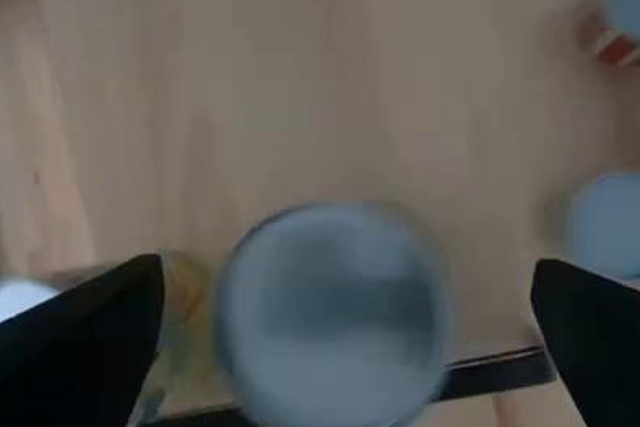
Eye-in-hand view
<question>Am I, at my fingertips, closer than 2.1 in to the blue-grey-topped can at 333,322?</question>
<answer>Yep.</answer>
